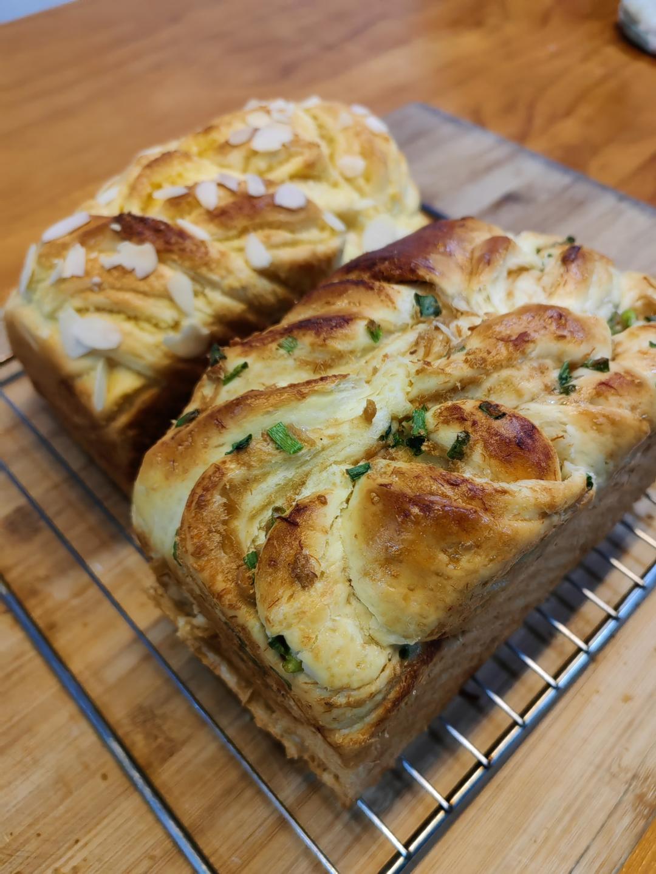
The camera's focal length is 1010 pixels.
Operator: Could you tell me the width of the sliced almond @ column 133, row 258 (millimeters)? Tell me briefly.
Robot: Approximately 13 mm.
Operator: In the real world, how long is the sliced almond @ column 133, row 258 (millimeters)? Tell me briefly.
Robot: About 21 mm, I think.
